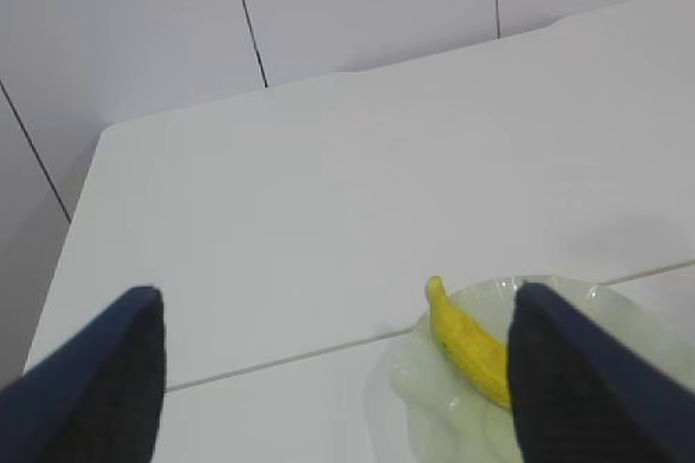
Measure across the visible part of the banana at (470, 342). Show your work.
True size ≈ 3.6 cm
Edges: (452, 360), (484, 330)
Size in pixels = √((484 − 452)² + (360 − 330)²) = 44 px
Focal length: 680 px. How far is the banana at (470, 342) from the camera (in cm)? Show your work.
Depth = focal length × true size ÷ size in pixels = 680 × 3.6 ÷ 44 = 55.6 cm
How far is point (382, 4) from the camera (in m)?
1.101
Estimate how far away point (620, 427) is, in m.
0.079
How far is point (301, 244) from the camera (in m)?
0.783
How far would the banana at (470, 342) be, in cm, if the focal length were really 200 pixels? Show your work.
Depth = focal length × true size ÷ size in pixels = 200 × 3.6 ÷ 44 = 16.4 cm
